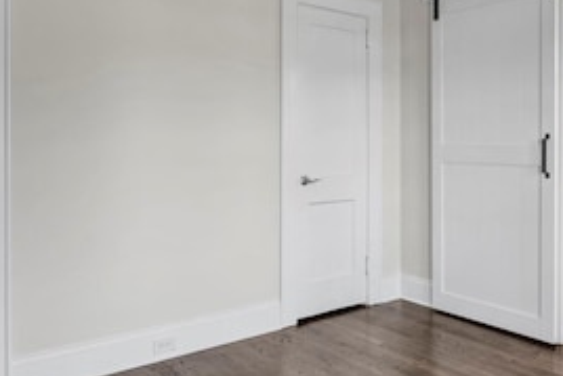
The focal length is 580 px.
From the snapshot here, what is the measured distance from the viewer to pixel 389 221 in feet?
14.9

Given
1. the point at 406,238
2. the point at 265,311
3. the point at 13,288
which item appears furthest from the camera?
the point at 406,238

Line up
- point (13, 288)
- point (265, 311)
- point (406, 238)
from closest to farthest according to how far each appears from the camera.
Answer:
1. point (13, 288)
2. point (265, 311)
3. point (406, 238)

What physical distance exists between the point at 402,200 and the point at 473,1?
5.36 feet

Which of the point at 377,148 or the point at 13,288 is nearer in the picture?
the point at 13,288

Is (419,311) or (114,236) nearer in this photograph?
(114,236)

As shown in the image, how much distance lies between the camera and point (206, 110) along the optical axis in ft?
11.6

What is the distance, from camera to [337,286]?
4259 mm

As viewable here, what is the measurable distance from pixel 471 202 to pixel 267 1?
195cm

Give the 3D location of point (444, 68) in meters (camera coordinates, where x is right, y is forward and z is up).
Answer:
(1.19, 4.02, 0.87)

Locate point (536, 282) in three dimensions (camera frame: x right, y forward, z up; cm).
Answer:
(160, 352, -58)

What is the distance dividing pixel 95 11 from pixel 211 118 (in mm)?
874

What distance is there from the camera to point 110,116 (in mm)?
3217

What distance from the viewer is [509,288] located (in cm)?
370

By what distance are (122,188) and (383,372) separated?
173 cm

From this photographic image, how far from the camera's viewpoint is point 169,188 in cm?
345

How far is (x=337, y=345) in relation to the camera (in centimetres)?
362

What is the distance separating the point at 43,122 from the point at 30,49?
366 millimetres

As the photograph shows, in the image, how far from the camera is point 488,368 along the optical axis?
3170 millimetres

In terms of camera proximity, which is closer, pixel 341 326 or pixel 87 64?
pixel 87 64

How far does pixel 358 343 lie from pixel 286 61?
186cm

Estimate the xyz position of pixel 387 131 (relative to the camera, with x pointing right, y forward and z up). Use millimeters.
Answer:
(844, 4439, 452)

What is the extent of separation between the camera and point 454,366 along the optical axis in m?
3.22
